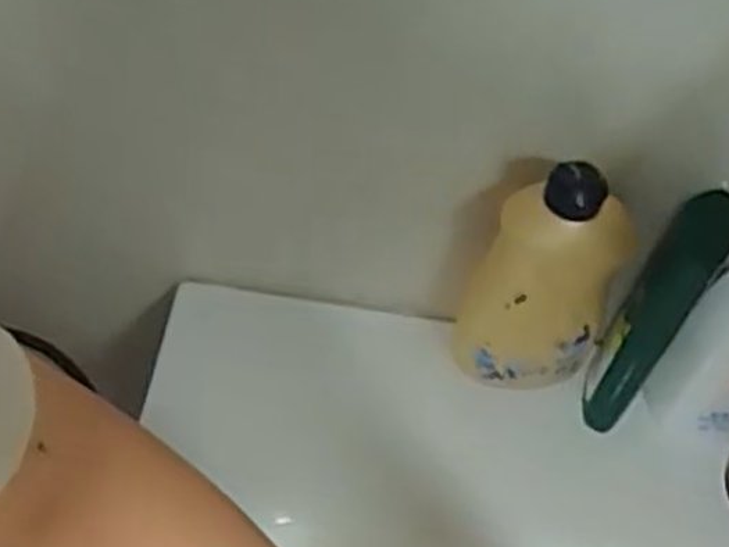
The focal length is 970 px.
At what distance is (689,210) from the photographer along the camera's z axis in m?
0.569

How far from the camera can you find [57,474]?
31.3 cm

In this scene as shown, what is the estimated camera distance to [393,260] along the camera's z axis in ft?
2.144

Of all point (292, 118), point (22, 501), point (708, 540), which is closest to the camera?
point (22, 501)

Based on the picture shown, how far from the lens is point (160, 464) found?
340mm

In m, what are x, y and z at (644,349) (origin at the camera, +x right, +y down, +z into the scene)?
(0.175, 0.047, 0.614)

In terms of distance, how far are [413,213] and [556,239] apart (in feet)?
0.363

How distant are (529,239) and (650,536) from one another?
211 mm

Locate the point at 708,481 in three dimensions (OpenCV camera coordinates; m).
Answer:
(0.221, 0.133, 0.634)

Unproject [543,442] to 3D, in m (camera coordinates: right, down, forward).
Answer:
(0.117, 0.110, 0.641)

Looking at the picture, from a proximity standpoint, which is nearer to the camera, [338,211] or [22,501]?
[22,501]

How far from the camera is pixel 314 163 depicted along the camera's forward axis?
0.594 meters

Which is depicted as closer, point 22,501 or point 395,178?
point 22,501

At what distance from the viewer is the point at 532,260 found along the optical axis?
555 millimetres

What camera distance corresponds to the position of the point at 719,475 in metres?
0.637

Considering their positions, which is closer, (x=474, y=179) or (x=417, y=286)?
(x=474, y=179)

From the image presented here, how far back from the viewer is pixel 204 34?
0.517m

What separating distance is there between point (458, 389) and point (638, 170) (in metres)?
0.183

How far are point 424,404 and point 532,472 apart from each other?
8.1 cm

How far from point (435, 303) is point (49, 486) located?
40.9 centimetres

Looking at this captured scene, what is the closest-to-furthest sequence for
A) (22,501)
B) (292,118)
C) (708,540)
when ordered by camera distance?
(22,501)
(292,118)
(708,540)

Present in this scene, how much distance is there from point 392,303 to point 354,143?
15.0 cm

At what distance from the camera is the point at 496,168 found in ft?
1.950
